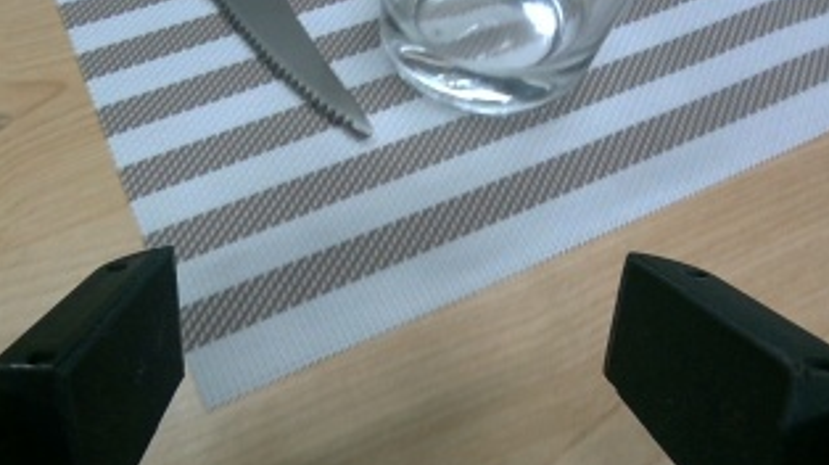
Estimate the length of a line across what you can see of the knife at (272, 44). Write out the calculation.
Actual span ≈ 1.7 cm
Endpoints: (258, 56), (299, 23)
Span in the image = √((299 − 258)² + (56 − 23)²) = 53 px
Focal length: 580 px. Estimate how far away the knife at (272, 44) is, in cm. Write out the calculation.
Depth = focal length × actual span ÷ span in the image = 580 × 1.7 ÷ 53 = 18.6 cm
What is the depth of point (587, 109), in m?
0.166
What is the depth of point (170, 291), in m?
0.092
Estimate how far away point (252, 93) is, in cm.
16.7
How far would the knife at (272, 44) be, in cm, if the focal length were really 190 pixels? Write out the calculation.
Depth = focal length × actual span ÷ span in the image = 190 × 1.7 ÷ 53 = 6.1 cm
